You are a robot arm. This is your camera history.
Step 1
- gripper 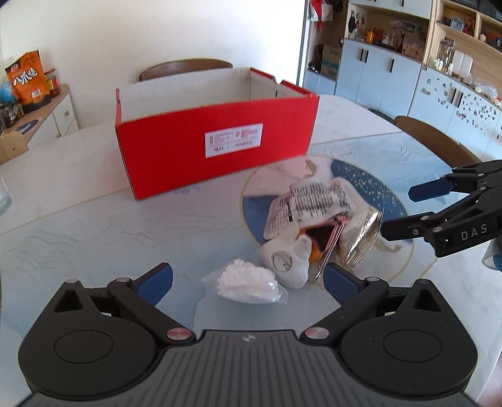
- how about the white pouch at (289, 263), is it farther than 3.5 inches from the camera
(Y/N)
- Y
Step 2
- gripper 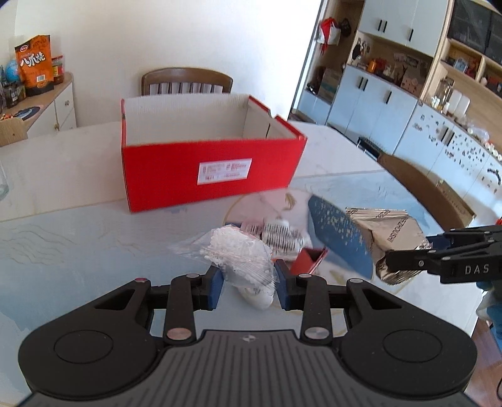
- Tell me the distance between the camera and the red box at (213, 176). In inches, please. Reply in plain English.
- Depth: 13.1 inches.
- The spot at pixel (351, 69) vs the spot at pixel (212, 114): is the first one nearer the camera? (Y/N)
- N
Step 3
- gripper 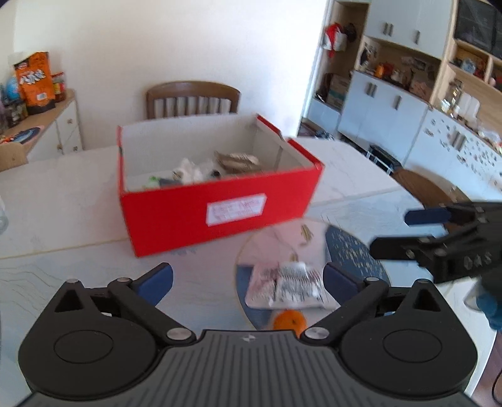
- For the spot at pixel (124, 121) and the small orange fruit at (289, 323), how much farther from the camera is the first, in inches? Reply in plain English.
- Estimated 30.6 inches.
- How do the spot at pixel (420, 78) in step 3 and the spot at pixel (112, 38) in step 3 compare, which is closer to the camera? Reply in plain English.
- Pretty sure it's the spot at pixel (112, 38) in step 3.
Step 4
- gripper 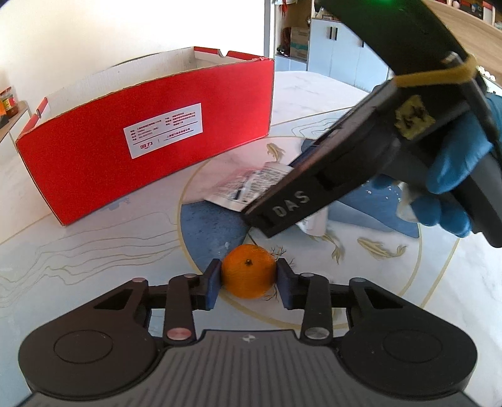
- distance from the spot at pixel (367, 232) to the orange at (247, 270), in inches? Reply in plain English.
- Straight line: 5.1 inches.
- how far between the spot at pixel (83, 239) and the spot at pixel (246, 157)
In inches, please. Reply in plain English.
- About 8.0 inches.
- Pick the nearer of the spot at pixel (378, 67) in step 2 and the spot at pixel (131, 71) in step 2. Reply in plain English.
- The spot at pixel (131, 71) in step 2, I think.
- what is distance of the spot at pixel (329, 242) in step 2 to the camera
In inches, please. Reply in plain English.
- The camera is 14.0 inches from the spot at pixel (329, 242) in step 2.
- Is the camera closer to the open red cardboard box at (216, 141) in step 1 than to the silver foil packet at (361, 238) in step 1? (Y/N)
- N
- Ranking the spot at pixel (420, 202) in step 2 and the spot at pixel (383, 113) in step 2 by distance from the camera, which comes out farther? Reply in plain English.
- The farther one is the spot at pixel (383, 113) in step 2.
